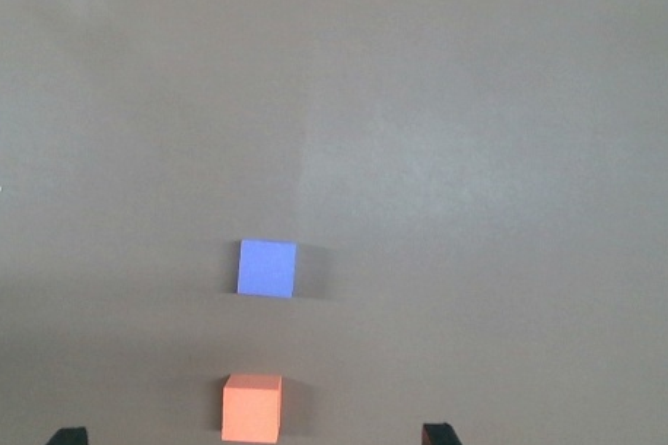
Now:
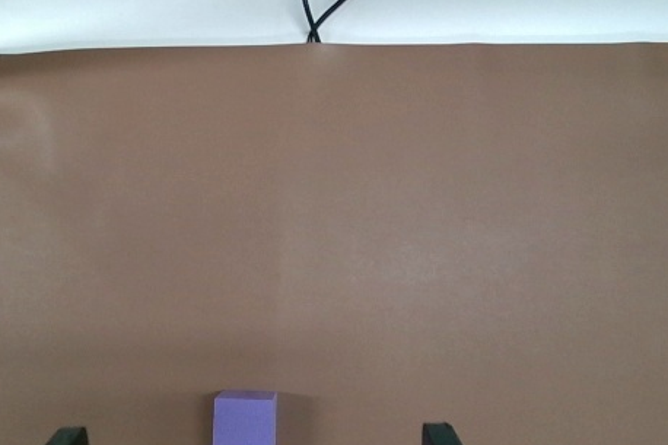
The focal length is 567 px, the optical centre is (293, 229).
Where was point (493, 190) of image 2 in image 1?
[516, 63]
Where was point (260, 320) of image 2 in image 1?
[284, 174]
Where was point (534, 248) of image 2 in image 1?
[549, 122]
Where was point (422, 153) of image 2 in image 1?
[450, 22]
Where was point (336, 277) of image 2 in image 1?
[358, 138]
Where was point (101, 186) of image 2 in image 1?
[134, 36]
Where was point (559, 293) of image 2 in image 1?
[567, 166]
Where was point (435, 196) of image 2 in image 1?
[459, 65]
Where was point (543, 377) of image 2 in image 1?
[543, 241]
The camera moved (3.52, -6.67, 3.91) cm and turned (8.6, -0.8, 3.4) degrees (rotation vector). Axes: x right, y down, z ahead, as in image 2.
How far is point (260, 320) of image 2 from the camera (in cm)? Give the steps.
In image 1: (284, 174)
Lens distortion: small
Without the rotation = (284, 174) rotated by (-8.6, 0.8, -3.4) degrees = (291, 260)
Disparity in y = 260 - 320 = -60 px
Pixels from centre = 260 - 229 = 31 px
Depth = (focal length × move down - pixels from centre × move ahead) / disparity = (567 × (-6.67) - 31 × 3.91) / (-60) = (-3781.89 - 121.21) / (-60) = -3903.1 / (-60) = 65.1 cm
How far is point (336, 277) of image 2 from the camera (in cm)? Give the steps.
In image 1: (358, 138)
Lens distortion: small
Without the rotation = (358, 138) rotated by (-8.6, 0.8, -3.4) degrees = (362, 220)
Disparity in y = 220 - 277 = -57 px
Pixels from centre = 220 - 229 = -9 px
Depth = (focal length × move down - pixels from centre × move ahead) / disparity = (567 × (-6.67) - (-9) × 3.91) / (-57) = (-3781.89 - (-35.19)) / (-57) = -3746.7 / (-57) = 65.7 cm
